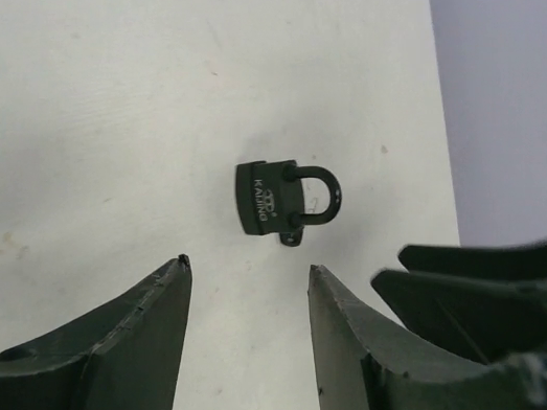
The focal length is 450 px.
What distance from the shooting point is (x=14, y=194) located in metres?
0.236

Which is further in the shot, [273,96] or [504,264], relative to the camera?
[273,96]

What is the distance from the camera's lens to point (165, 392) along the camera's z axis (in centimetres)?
11.7

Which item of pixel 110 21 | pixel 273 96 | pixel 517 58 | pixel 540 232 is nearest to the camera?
pixel 110 21

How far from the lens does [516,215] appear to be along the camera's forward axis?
670mm

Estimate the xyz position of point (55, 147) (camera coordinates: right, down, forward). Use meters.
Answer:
(-0.123, -0.032, 0.253)

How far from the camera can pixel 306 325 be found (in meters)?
0.417

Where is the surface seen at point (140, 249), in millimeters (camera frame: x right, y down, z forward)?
(-86, 29, 291)

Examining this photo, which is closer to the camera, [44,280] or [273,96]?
[44,280]

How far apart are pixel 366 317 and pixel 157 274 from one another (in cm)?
6.2

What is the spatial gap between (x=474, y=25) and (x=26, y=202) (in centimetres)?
61.7

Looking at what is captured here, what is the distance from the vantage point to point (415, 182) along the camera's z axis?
579 millimetres

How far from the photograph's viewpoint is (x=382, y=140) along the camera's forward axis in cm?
51.8

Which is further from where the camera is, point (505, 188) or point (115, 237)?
point (505, 188)

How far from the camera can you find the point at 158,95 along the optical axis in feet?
0.993

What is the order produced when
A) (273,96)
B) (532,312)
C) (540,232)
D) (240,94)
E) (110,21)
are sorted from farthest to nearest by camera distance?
(540,232) → (273,96) → (240,94) → (110,21) → (532,312)

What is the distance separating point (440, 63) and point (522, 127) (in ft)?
0.481

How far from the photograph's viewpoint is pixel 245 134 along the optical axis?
0.361 meters

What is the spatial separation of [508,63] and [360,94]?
0.273 metres

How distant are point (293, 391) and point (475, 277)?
193mm

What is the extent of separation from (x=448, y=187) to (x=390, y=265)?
0.193 m

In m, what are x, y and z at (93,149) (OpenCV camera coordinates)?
(-0.108, -0.033, 0.269)

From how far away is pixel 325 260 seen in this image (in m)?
0.438
